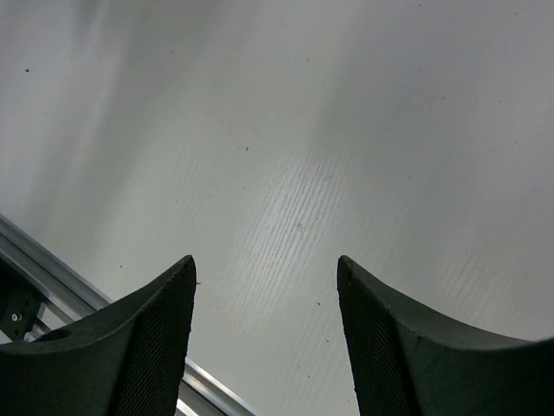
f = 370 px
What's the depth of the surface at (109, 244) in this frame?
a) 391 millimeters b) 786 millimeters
a)
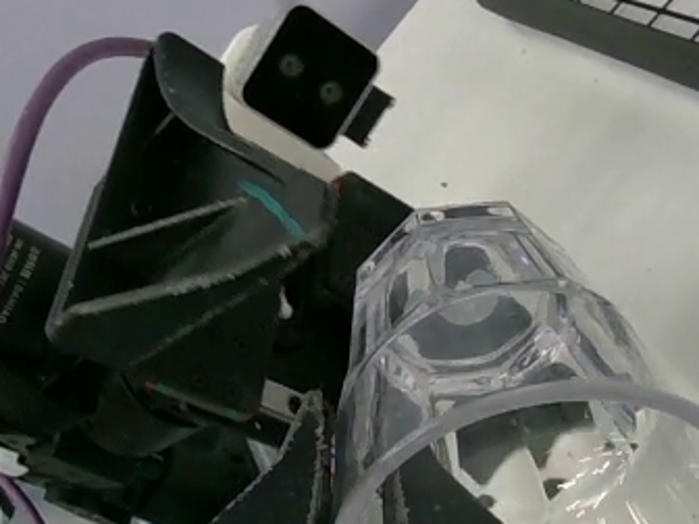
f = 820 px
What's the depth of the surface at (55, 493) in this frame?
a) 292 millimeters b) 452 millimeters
b)
